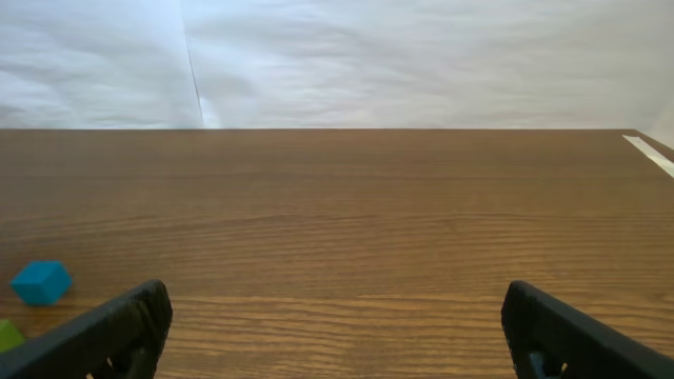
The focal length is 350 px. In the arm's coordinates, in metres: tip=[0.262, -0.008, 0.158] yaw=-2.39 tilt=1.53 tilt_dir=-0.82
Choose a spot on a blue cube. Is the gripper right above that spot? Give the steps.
Blue cube: at (40, 283)
Going straight down, the gripper lands: below the image
Offset right in the image ≈ -0.254 m
Offset up in the image ≈ 0.138 m
Image right, in the arm's axes = (cos(yaw), sin(yaw)) = (cos(-2.39), sin(-2.39)) = (-0.731, -0.683)
Image up, in the arm's axes = (-sin(yaw), cos(yaw)) = (0.683, -0.731)
Move = offset right × image right + offset up × image up = -0.254 × (-0.731, -0.683) + 0.138 × (0.683, -0.731) = (0.280, 0.073) m
Goal = tip + move = (0.262, -0.008) + (0.280, 0.073) = (0.542, 0.065) m
Distance to move = √(0.280² + 0.073²) = 0.289 m
Lined up (within 0.02 m)? 0.289 ≥ 0.02, so no
